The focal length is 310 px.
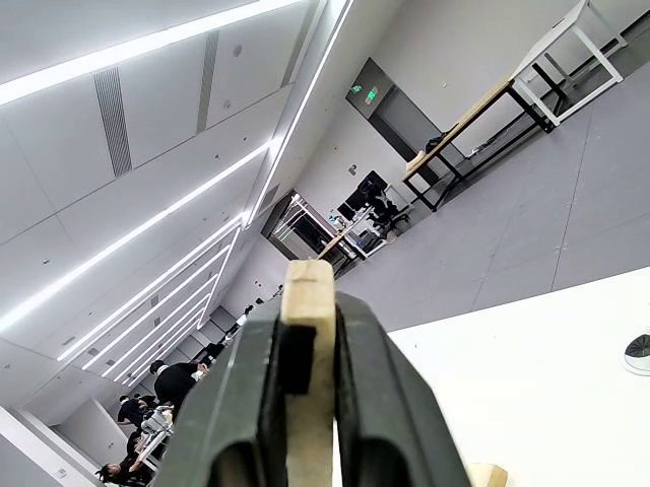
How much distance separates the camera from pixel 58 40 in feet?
4.886

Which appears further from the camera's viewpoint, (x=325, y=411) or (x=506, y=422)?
(x=506, y=422)

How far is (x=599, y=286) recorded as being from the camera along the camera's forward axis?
1.266ft

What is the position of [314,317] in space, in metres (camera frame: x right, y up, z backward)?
(-0.001, -0.011, -0.071)

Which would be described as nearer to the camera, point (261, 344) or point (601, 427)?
point (261, 344)

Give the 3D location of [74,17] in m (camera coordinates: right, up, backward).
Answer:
(-1.196, 1.246, -1.473)

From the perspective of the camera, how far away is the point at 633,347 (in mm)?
303

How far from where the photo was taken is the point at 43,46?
4.770ft

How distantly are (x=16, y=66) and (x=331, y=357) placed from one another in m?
2.218

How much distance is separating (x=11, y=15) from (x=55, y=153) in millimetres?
845

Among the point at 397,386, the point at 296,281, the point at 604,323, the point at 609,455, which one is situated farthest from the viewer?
the point at 604,323

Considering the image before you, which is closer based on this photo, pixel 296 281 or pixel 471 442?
pixel 296 281

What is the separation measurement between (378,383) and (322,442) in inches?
1.30

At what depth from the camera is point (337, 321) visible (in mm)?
79

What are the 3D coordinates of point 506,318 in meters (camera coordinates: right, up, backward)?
(0.292, -0.073, -0.481)

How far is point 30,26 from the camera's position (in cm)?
135.6

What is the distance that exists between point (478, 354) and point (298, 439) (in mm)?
472

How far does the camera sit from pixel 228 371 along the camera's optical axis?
0.211 feet

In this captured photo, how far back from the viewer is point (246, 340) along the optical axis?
71 millimetres

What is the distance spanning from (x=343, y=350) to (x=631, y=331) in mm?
404

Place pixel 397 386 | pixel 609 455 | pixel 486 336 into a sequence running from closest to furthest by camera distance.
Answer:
1. pixel 397 386
2. pixel 609 455
3. pixel 486 336

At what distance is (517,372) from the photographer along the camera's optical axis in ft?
1.292

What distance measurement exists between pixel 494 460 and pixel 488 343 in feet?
0.603
